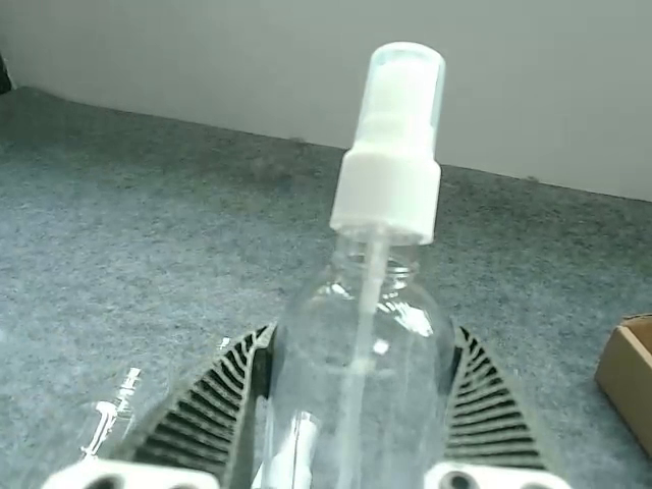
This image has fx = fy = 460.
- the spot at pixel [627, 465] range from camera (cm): 21.5
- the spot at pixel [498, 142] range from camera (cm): 43.5
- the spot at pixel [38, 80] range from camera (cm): 63.9
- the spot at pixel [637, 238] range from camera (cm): 36.4
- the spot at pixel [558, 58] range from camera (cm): 38.0
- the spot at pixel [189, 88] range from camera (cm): 54.2
